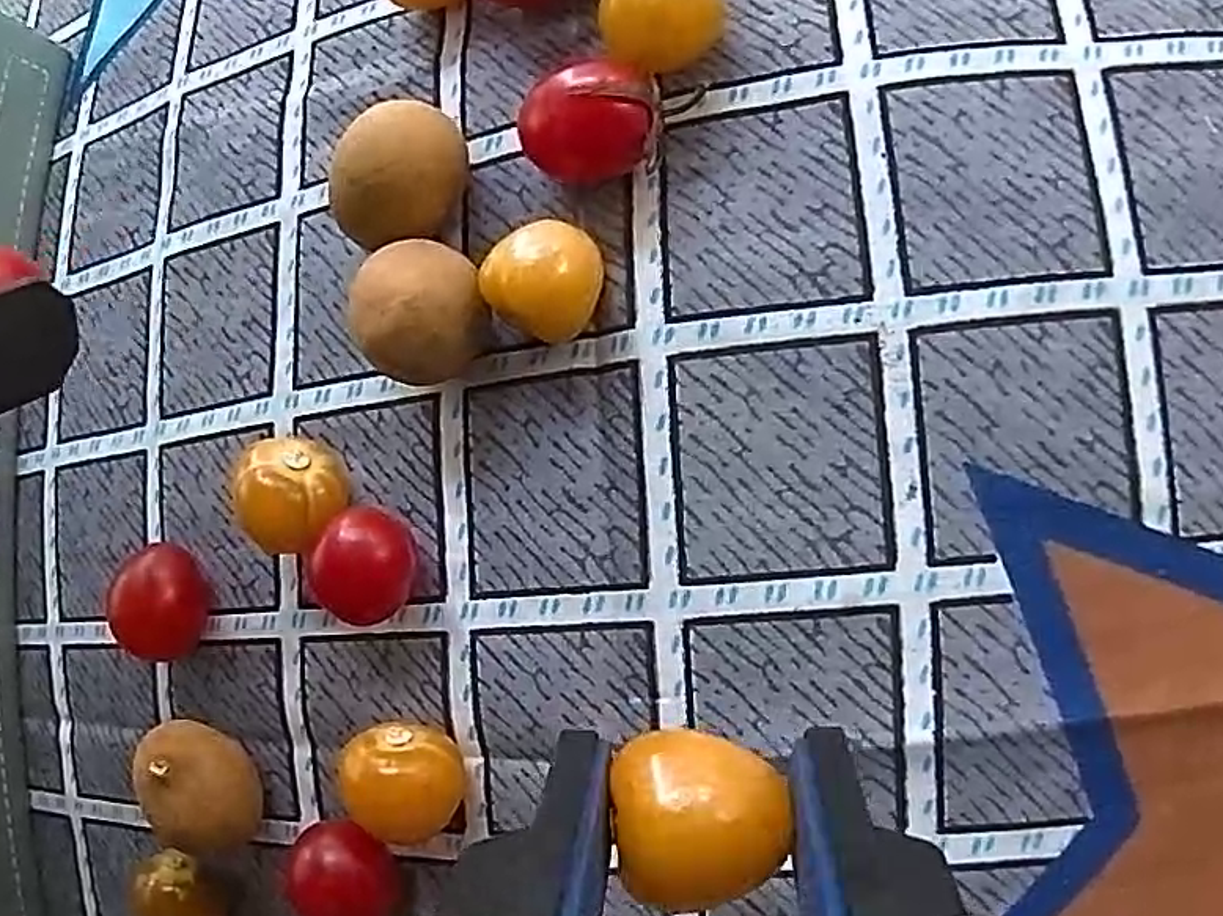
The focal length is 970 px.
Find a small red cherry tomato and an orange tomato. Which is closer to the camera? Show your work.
Small red cherry tomato: at (365, 563), depth: about 15.4 cm
Orange tomato: at (705, 825), depth: about 10.6 cm
Compare the depths: 10.6 < 15.4
Closer to the camera: orange tomato
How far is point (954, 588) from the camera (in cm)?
14.3
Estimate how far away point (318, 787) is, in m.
0.173
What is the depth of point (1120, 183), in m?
0.138
